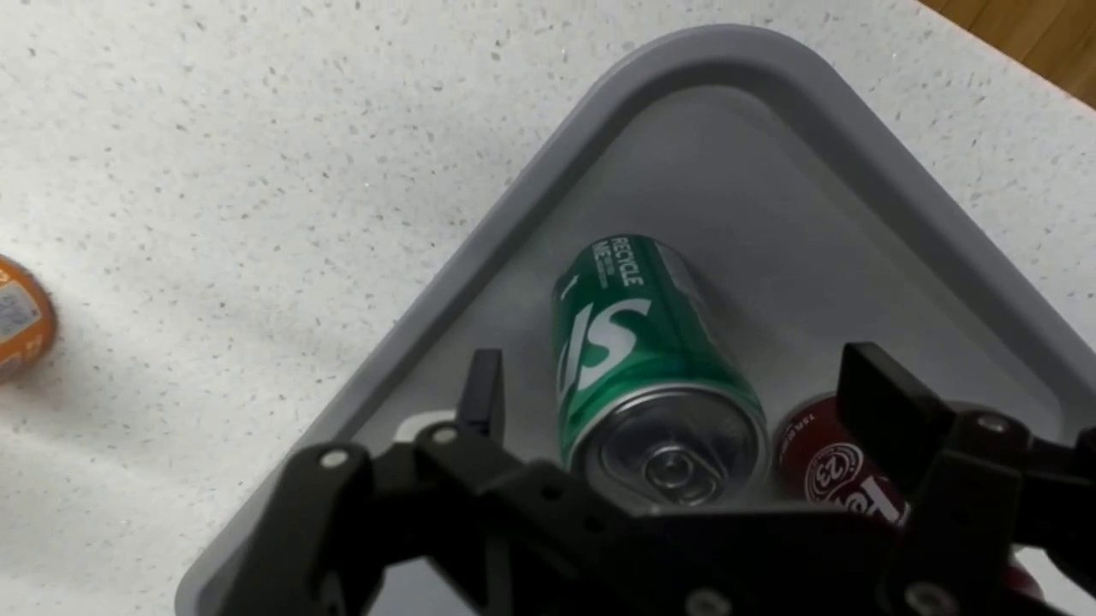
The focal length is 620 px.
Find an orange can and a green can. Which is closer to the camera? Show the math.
Orange can: pixel (28, 317), depth ≈ 24.8 cm
Green can: pixel (664, 441), depth ≈ 16.4 cm
Compare the depths: 16.4 < 24.8
Closer to the camera: green can
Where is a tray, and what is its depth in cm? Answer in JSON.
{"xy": [721, 152], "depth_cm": 23.3}
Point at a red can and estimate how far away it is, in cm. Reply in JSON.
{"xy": [827, 473], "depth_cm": 25.1}
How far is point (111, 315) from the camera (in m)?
0.264
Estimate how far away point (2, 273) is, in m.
0.243
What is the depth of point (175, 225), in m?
0.246
